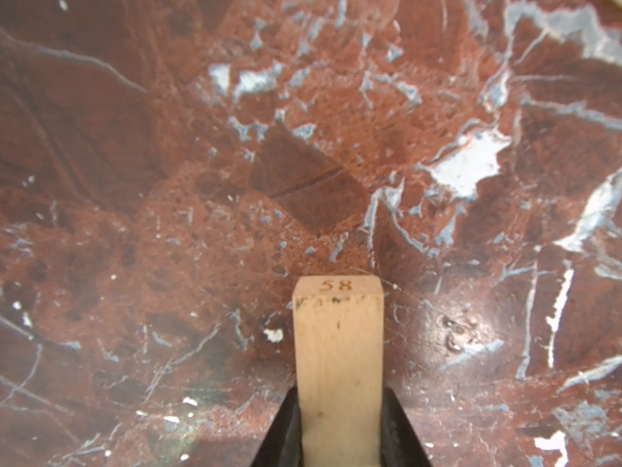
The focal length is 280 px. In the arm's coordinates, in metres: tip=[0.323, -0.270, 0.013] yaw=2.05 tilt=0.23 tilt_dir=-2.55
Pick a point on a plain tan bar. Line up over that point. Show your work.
Plain tan bar: pixel (338, 335)
Spot straight below the gripper: (343, 408)
Offset right in the image ≈ -0.001 m
Offset up in the image ≈ 0.031 m
Image right, in the arm's axes = (cos(yaw), sin(yaw)) = (cos(2.05), sin(2.05)) = (-0.461, 0.887)
Image up, in the arm's axes = (-sin(yaw), cos(yaw)) = (-0.887, -0.461)
Move = offset right × image right + offset up × image up = -0.001 × (-0.461, 0.887) + 0.031 × (-0.887, -0.461) = (-0.027, -0.015) m
Target = tip + move = (0.323, -0.270) + (-0.027, -0.015) = (0.296, -0.285) m
Distance to move = √((-0.027)² + (-0.015)²) = 0.031 m
Already lined up (within 0.02 m)? 0.031 ≥ 0.02, so no
